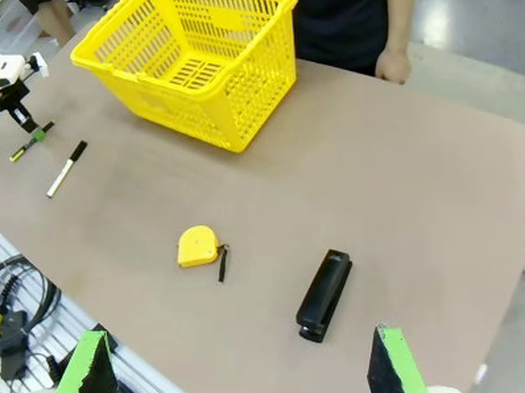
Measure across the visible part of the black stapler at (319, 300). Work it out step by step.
Physical span ≈ 11.9 cm
Endpoints: (305, 338), (339, 252)
Span in the image = √((339 - 305)² + (338 - 252)²) = 92 px
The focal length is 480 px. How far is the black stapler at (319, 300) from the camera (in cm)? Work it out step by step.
Depth = focal length × physical span / span in the image = 480 × 11.9 / 92 = 62.1 cm
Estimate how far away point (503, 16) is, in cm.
203.0
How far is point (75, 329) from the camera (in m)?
0.891
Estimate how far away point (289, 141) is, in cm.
78.4
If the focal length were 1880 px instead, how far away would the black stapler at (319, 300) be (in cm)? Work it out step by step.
Depth = focal length × physical span / span in the image = 1880 × 11.9 / 92 = 243.2 cm
